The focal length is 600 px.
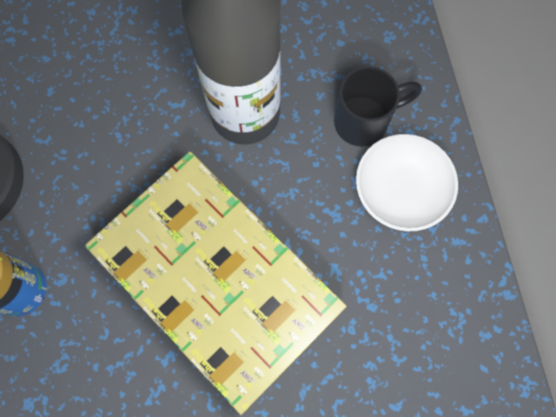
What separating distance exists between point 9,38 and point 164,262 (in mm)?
391

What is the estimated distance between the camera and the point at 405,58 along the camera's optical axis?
77.6cm

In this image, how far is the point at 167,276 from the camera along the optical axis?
2.086 ft

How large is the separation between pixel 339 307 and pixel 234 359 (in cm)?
12.1

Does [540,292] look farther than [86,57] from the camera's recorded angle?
Yes

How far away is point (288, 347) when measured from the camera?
616 millimetres

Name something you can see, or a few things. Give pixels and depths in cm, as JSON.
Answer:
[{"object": "box", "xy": [215, 281], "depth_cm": 63.5}, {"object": "mug", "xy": [369, 102], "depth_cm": 75.5}, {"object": "bowl", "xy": [407, 182], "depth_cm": 72.7}]

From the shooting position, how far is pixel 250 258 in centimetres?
64.1

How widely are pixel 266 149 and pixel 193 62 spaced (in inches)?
6.01

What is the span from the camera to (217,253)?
25.30 inches

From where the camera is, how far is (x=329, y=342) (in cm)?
68.1

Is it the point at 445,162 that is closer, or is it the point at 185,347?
the point at 185,347

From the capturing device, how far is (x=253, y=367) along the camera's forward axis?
0.611 meters

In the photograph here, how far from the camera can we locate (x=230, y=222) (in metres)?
0.651

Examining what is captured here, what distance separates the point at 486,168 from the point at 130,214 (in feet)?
3.701

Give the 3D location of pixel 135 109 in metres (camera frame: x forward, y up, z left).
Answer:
(0.758, 0.125, 0.181)

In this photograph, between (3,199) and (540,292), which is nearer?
(3,199)

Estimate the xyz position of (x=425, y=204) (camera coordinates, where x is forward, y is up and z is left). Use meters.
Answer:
(0.719, 0.005, -0.176)
